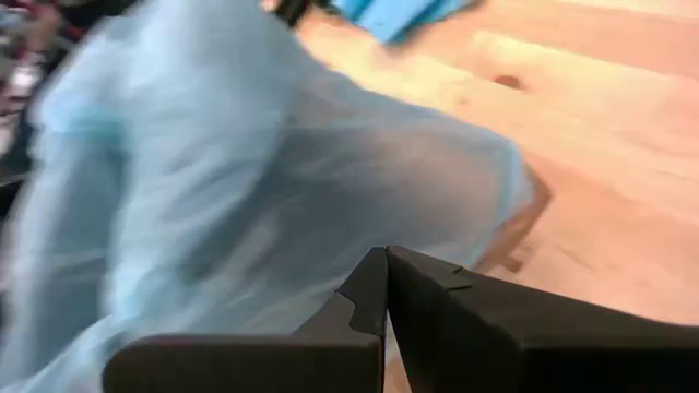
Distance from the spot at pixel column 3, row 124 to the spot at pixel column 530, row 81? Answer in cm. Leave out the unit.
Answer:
277.9
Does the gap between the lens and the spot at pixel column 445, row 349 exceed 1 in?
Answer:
yes
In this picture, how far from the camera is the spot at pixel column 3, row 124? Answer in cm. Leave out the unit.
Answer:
202.7
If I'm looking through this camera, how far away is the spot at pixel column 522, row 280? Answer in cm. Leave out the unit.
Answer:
26.0
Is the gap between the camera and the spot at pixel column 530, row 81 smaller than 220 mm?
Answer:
no
